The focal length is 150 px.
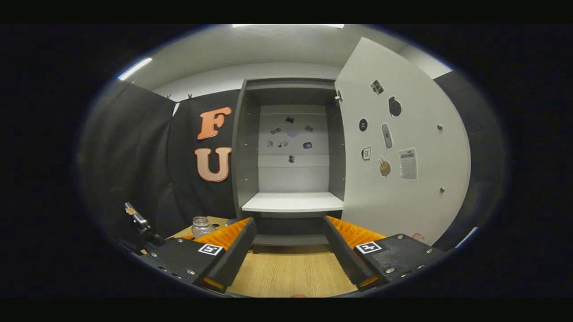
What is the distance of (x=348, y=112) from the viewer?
0.41m

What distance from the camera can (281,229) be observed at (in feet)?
2.15

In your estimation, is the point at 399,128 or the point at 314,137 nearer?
the point at 399,128

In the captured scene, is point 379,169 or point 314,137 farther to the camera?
point 314,137

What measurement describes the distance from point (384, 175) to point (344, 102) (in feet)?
1.10

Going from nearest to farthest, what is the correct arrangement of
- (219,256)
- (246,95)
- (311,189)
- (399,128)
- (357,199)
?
(219,256)
(399,128)
(357,199)
(246,95)
(311,189)

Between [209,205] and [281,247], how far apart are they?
73.5 cm

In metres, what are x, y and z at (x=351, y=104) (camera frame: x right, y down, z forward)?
(0.199, -0.214, 0.379)

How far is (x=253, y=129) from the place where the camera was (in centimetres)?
67.2

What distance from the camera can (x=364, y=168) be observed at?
0.33m

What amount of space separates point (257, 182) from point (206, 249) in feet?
2.34

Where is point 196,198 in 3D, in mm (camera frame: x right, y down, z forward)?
(-767, 323, 997)

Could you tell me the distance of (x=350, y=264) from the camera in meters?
0.06

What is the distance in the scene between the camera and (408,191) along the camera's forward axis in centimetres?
16.0

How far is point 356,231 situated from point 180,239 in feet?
0.46

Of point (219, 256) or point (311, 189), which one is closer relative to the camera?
point (219, 256)

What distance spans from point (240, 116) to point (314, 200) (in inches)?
19.23

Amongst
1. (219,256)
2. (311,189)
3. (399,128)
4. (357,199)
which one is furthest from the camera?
(311,189)

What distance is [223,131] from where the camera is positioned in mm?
990

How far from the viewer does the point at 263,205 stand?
523mm

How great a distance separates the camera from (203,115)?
998 mm

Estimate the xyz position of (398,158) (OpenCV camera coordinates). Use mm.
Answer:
(189, -12, 190)

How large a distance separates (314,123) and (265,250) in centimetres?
82.9
